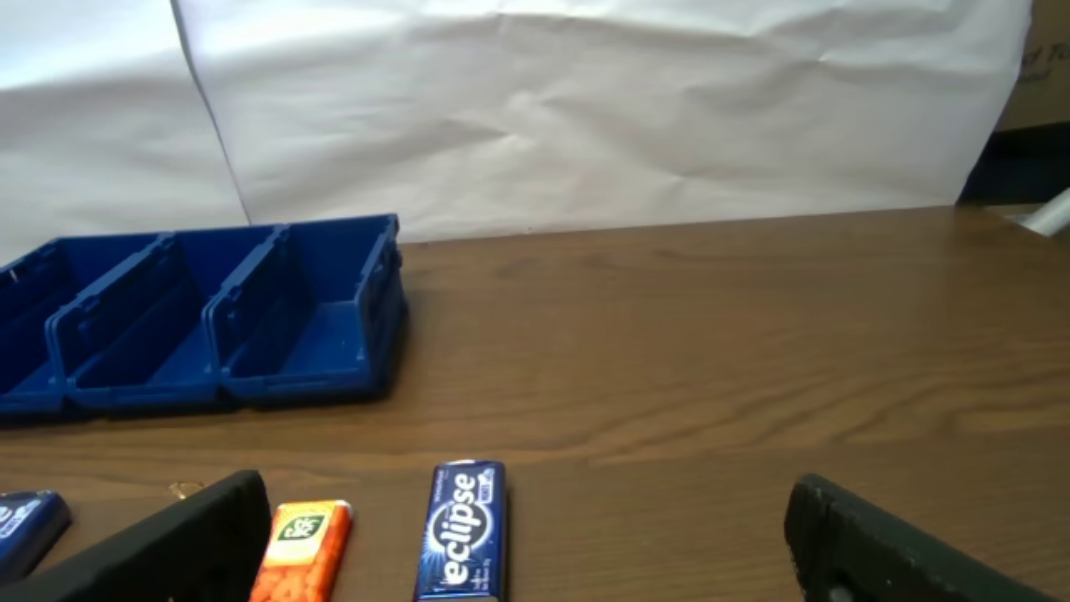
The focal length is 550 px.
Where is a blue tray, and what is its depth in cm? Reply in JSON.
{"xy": [157, 316], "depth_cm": 42.7}
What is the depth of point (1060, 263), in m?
0.505
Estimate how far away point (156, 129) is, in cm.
53.5
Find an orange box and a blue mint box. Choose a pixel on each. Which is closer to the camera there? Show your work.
Orange box: pixel (310, 525), depth ≈ 27.6 cm
Blue mint box: pixel (462, 557), depth ≈ 24.8 cm
Comparison: 24.8 < 27.6
Answer: blue mint box
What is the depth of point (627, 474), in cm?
31.5
